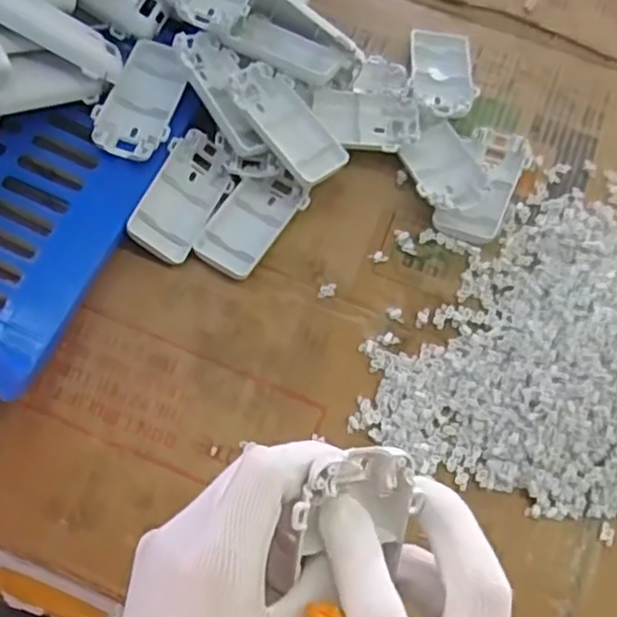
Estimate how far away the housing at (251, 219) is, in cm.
49.3
